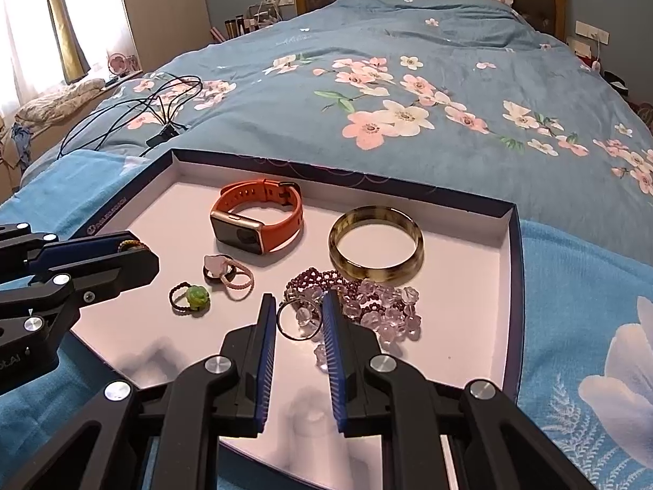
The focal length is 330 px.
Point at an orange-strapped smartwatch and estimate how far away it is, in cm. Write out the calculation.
Position in the image: (243, 232)
Opposite edges: (210, 216), (302, 216)
Size in pixels = 302 − 210 = 92 px
Actual size ≈ 6.3 cm
Depth = focal length × actual size / size in pixels = 330 × 6.3 / 92 = 22.6 cm
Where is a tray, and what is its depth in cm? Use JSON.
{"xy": [469, 283], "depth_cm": 18.0}
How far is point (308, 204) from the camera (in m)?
0.252
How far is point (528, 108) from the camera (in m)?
0.580
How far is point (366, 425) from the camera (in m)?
0.066
